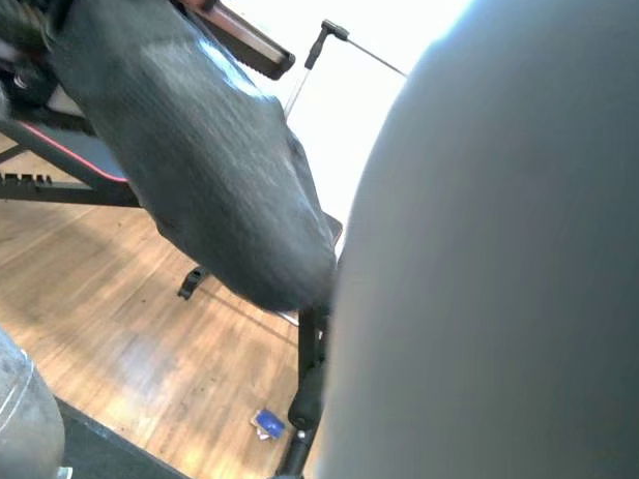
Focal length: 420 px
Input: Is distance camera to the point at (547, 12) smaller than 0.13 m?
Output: Yes.
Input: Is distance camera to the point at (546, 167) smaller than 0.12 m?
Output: Yes.
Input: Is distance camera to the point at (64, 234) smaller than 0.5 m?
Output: No.
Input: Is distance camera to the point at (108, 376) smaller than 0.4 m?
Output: No.
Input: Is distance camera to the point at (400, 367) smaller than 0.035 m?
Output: No.
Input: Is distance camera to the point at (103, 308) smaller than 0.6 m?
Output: No.
